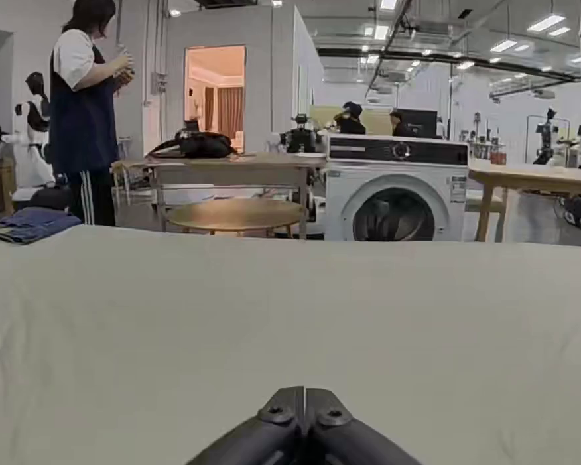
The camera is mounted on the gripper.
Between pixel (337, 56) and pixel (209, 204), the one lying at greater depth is pixel (337, 56).
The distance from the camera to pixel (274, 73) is 6.04 meters.
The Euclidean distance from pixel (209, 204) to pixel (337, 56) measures 6.88 meters.
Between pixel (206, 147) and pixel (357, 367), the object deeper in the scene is pixel (206, 147).
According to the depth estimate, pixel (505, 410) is 0.35 meters from the camera.
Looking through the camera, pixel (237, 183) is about 1.69 meters away.
